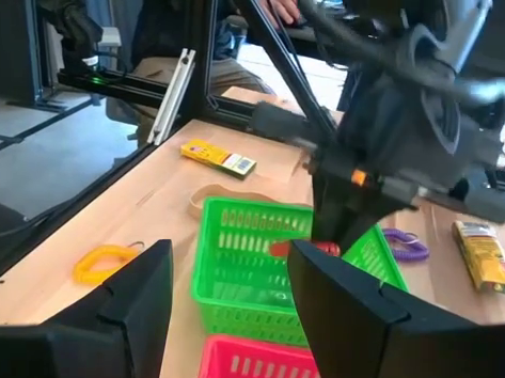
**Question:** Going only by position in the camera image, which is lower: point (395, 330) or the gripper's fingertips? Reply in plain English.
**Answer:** In the camera image, point (395, 330) appears lower than the gripper's fingertips.

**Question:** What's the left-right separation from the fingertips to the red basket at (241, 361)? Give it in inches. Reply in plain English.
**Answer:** Centering the tool tip on the red basket at (241, 361) calls for a sideways translation of 0.4 inches to the right.

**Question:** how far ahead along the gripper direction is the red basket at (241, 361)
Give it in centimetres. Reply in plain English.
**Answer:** To be level with the red basket at (241, 361), the gripper must still advance 6.0 centimetres.

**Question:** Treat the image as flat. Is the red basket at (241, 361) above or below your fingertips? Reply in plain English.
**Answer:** In the image, the red basket at (241, 361) is below the fingertips.

